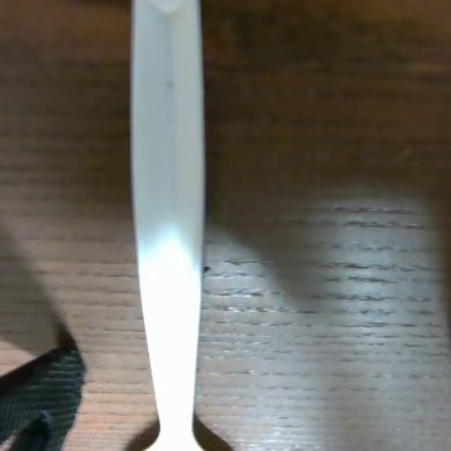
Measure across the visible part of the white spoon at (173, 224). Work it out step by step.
True span ≈ 1.2 cm
Endpoints: (136, 225), (202, 224)
Span in pixels = √((202 - 136)² + (225 - 224)²) = 66 px
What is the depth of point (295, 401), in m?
0.103
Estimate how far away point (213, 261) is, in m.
0.079
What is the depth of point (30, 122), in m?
0.064
